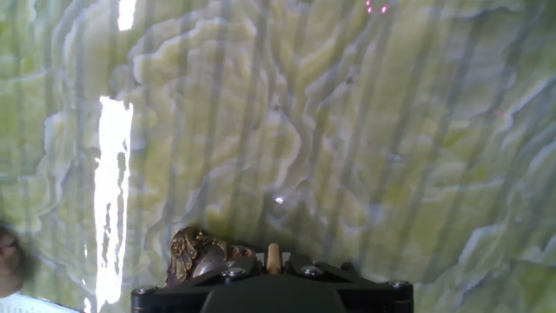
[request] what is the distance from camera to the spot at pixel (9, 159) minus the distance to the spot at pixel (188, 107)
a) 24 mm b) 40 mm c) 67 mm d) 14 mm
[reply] c) 67 mm
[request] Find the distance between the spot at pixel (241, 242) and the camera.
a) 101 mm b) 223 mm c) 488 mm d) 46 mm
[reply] c) 488 mm
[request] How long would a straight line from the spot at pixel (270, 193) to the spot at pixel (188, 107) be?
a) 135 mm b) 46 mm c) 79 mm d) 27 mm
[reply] a) 135 mm
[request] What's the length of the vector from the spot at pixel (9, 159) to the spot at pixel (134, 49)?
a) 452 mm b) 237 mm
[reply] b) 237 mm
